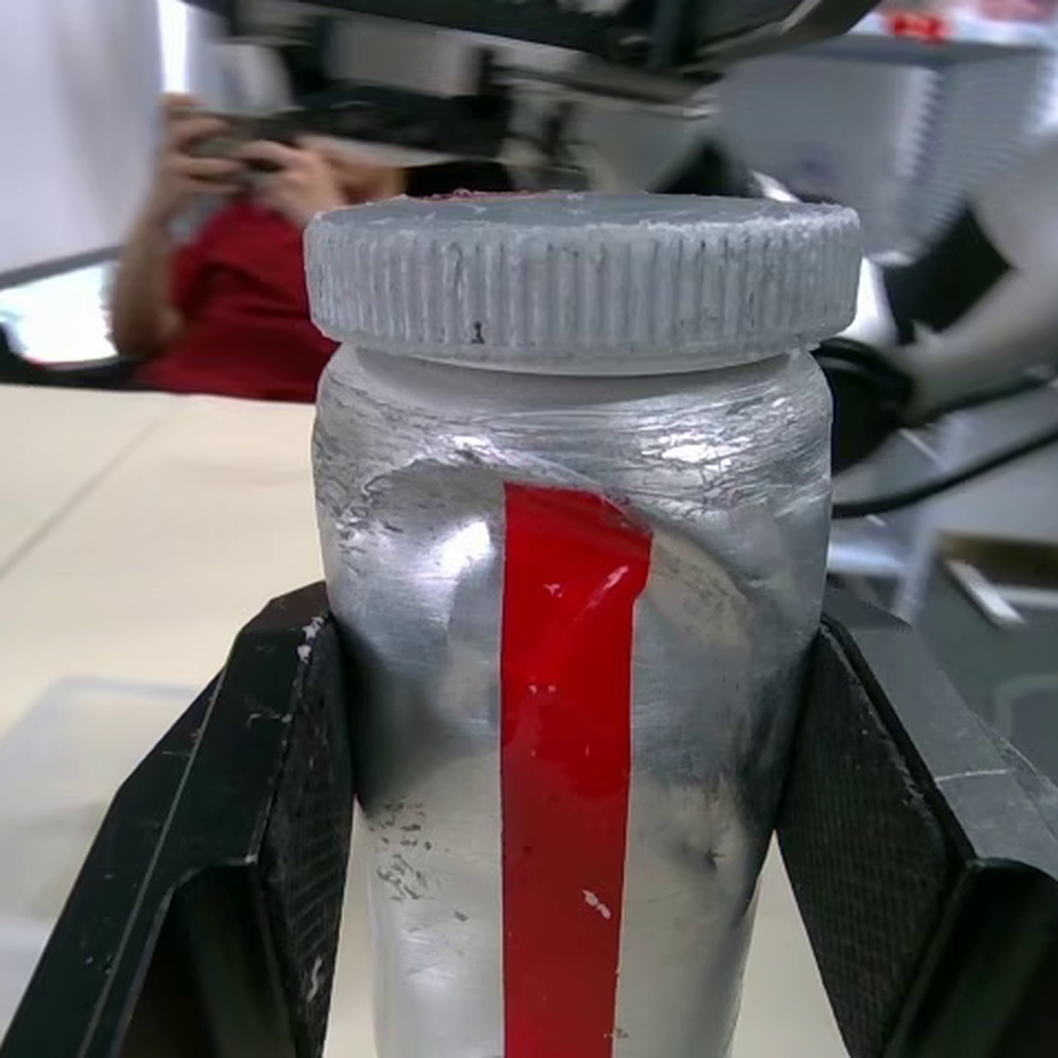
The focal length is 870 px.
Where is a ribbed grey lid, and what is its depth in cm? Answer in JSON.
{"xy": [583, 276], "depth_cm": 6.1}
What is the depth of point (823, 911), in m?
0.076
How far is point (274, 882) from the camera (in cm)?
6.2
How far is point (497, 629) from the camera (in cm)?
7.2
